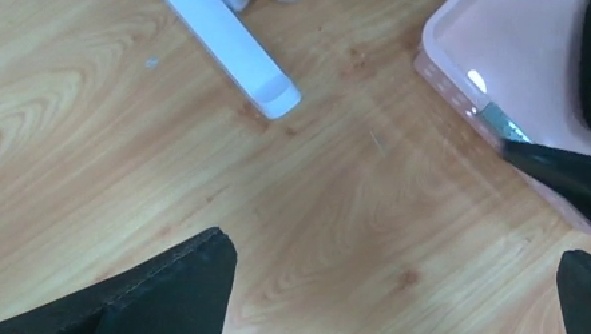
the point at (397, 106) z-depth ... 0.440 m
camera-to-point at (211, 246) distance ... 0.142 m
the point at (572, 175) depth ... 0.172 m
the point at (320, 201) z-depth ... 0.434 m
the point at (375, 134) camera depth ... 0.438 m
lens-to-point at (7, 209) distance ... 0.432 m
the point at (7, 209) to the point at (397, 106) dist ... 0.285 m
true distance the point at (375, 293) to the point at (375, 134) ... 0.120 m
